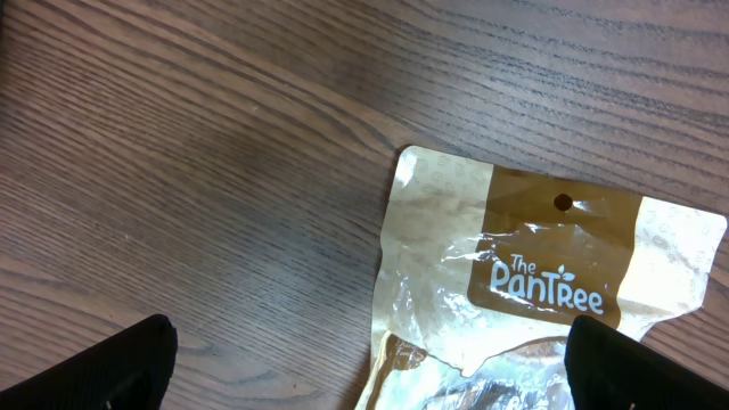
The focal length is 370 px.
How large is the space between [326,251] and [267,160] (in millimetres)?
57

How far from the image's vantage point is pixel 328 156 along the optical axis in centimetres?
18.7

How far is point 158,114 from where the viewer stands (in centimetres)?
18.7

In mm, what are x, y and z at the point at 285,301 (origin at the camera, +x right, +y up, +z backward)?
(-46, -54, -209)

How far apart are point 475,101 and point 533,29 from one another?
4.0 centimetres

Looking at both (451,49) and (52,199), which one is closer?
(451,49)

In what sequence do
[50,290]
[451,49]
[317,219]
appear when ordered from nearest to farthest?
[451,49] < [317,219] < [50,290]

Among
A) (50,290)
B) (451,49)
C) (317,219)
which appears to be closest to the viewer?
(451,49)

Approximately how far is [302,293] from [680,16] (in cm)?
22.3

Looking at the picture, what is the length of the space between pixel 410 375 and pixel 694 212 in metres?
0.165

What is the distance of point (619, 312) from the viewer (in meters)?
0.173

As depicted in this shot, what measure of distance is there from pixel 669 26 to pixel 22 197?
336mm

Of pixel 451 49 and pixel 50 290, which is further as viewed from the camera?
pixel 50 290

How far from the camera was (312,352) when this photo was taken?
0.712 feet

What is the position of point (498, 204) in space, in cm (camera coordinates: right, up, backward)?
(6.4, 0.1, -18.0)

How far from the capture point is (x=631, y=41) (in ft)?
0.541

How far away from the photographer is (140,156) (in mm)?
193

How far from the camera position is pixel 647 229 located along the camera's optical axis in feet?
0.562

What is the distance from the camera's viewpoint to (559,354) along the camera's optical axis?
18.8 cm

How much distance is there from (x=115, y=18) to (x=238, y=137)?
3.13 inches

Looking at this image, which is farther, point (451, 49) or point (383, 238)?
point (383, 238)

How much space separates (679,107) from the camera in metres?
0.171

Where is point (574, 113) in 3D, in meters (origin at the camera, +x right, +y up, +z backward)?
(0.099, 0.044, -0.174)
